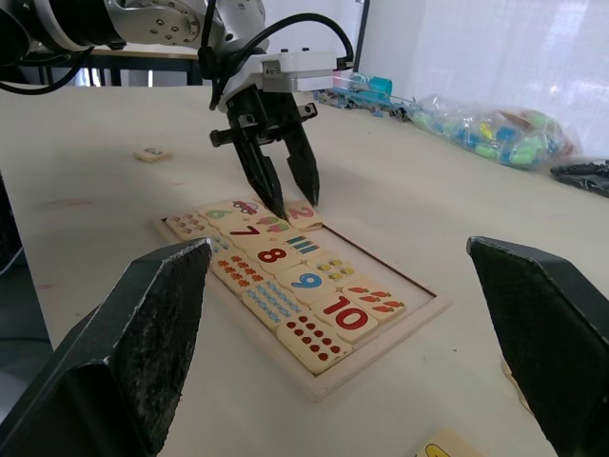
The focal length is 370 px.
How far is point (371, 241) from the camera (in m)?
0.324
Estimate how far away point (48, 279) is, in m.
0.232
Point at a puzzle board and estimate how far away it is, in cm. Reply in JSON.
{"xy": [324, 330], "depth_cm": 21.7}
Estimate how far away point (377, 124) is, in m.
0.751
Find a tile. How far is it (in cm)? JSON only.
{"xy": [349, 321], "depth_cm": 22.6}
